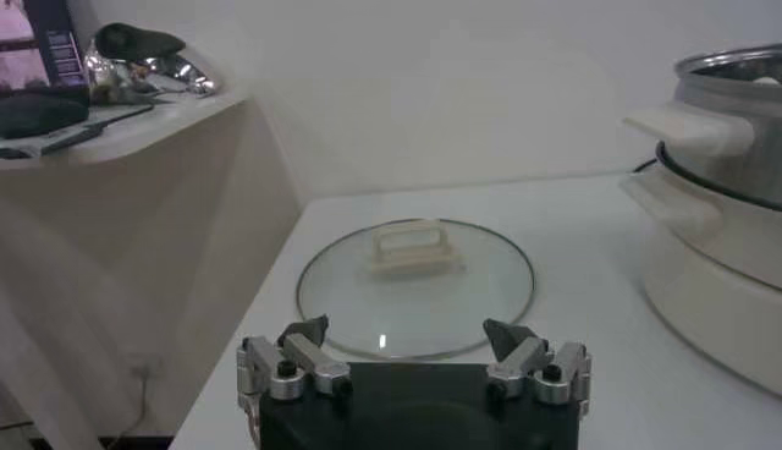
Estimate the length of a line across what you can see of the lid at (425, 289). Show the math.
Actual size ≈ 27.5 cm
Endpoints: (297, 289), (533, 289)
Apparent size = 533 - 297 = 236 px
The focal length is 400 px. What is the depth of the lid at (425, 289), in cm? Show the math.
Distance = focal length * actual size / apparent size = 400 * 27.5 / 236 = 46.6 cm
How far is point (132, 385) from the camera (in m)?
1.007
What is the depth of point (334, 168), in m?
0.722
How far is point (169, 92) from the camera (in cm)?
59.8
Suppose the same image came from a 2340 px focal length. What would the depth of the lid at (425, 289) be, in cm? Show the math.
Distance = focal length * actual size / apparent size = 2340 * 27.5 / 236 = 272.7 cm
